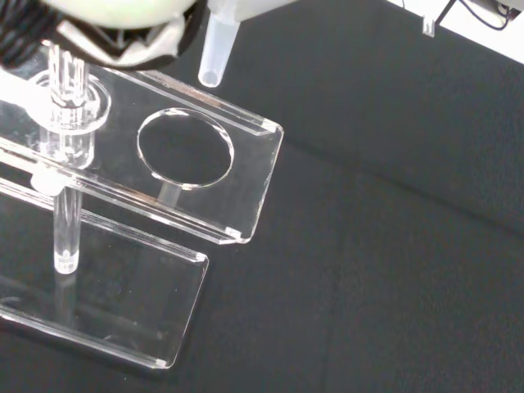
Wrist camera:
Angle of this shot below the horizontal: 52 deg
